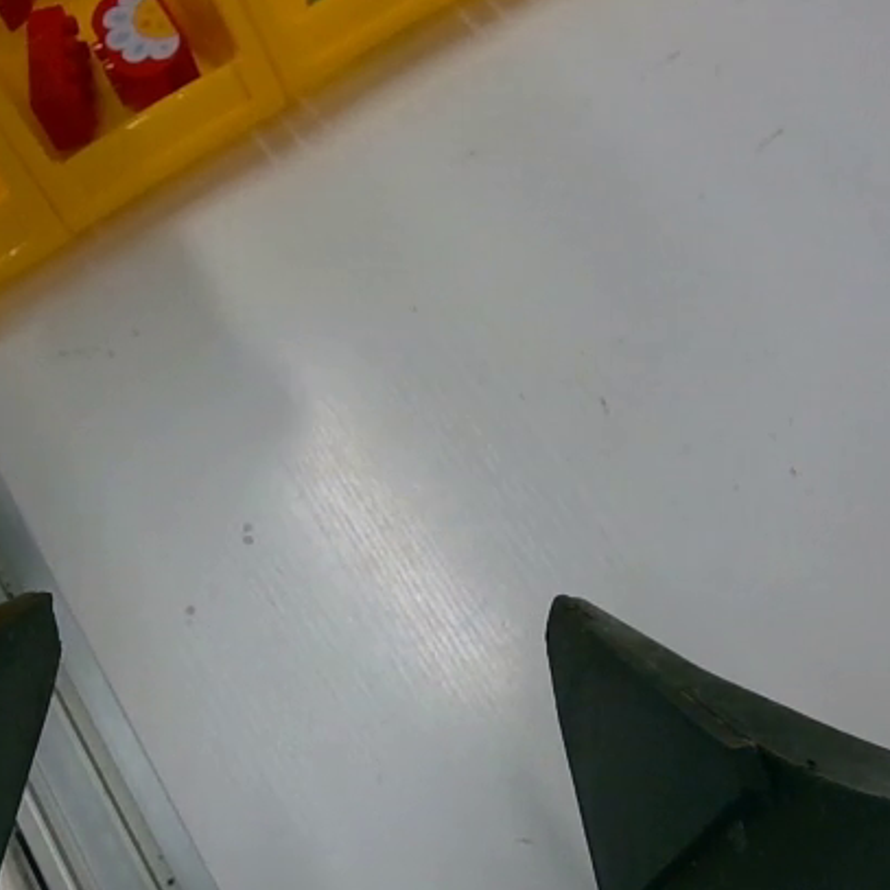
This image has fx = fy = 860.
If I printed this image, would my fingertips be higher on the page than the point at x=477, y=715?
yes
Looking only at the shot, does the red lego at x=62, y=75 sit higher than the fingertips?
yes
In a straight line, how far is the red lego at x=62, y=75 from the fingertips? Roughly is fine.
about 38 centimeters
